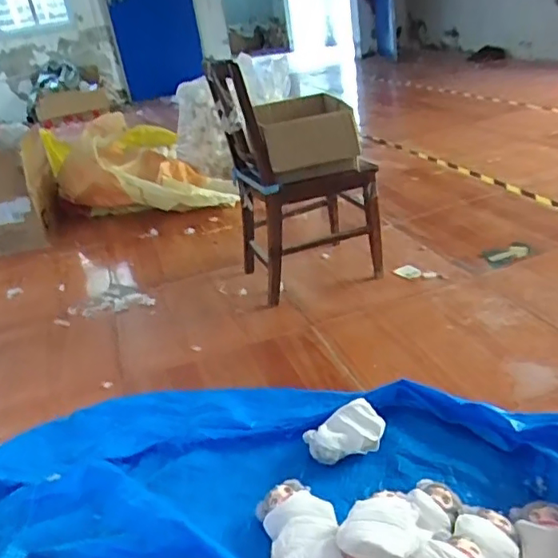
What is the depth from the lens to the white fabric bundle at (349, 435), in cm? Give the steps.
Edge pixels: (313, 458), (379, 415)
Physical size parallel to the image plane ≈ 17.9 cm
Size in the image = sqrt((379 - 313)^2 + (458 - 415)^2) = 79 px
Focal length ≈ 570 px
Distance from the camera = focal length * physical size / size in the image = 570 * 17.9 / 79 = 129.2 cm
